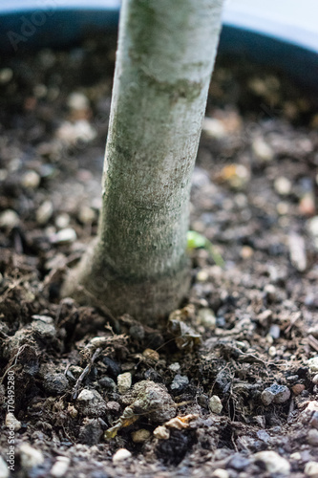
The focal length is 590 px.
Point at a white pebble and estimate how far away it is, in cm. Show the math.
Pixel: (75, 132)
Edge pixels: (56, 133), (95, 131)
Span in the image = sqrt((95 - 56)^2 + (133 - 131)^2) = 39 px
Real span ≈ 2.1 cm
Depth = focal length * real span / span in the image = 590 * 2.1 / 39 = 31.8 cm
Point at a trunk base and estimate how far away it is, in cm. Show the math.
Pixel: (126, 290)
Edge pixels: (65, 282), (183, 298)
Span in the image = sqrt((183 - 65)^2 + (298 - 282)^2) = 119 px
Real span ≈ 4.9 cm
Depth = focal length * real span / span in the image = 590 * 4.9 / 119 = 24.3 cm
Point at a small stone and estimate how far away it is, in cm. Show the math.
Pixel: (151, 401)
Edge pixels: (130, 390), (175, 414)
Span in the image = sqrt((175 - 130)^2 + (414 - 390)^2) = 51 px
Real span ≈ 1.8 cm
Depth = focal length * real span / span in the image = 590 * 1.8 / 51 = 20.8 cm
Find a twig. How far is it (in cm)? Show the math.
Pixel: (85, 373)
Edge pixels: (73, 399), (99, 348)
Span in the image = sqrt((99 - 73)^2 + (399 - 348)^2) = 57 px
Real span ≈ 2.1 cm
Depth = focal length * real span / span in the image = 590 * 2.1 / 57 = 21.7 cm
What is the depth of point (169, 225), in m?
0.22
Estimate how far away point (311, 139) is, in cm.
33.3
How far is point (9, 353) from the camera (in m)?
0.21
